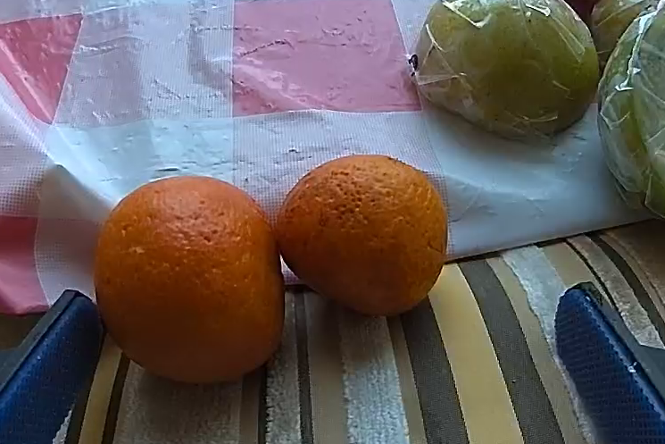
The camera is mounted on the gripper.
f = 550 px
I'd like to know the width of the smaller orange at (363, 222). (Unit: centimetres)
Roughly 3.5 centimetres.
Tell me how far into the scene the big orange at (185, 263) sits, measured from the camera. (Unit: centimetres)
Roughly 9.5 centimetres.
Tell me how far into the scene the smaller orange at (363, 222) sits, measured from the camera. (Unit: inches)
Roughly 4.2 inches.
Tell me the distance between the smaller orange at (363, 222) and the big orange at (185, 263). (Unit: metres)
Roughly 0.035 metres.
